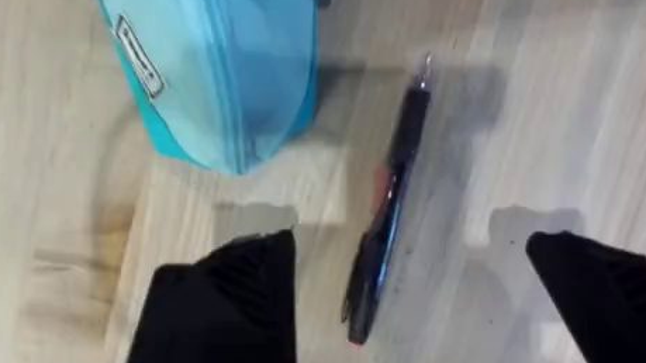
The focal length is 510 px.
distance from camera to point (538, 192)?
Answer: 259 millimetres
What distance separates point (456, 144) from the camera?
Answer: 256 millimetres
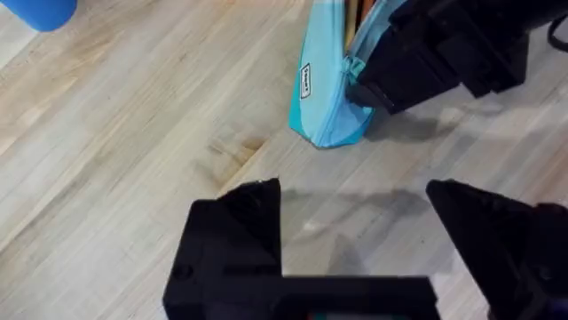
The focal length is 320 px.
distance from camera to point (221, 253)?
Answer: 125 millimetres
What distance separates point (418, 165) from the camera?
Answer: 332 millimetres
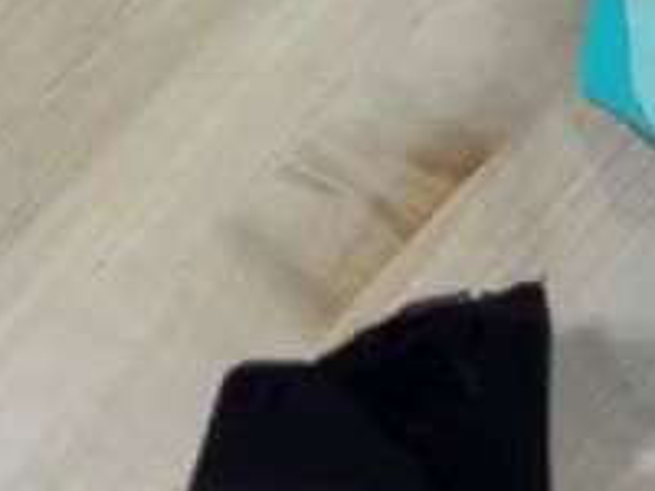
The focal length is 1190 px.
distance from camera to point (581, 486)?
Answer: 328 millimetres
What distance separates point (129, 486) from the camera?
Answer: 367 millimetres
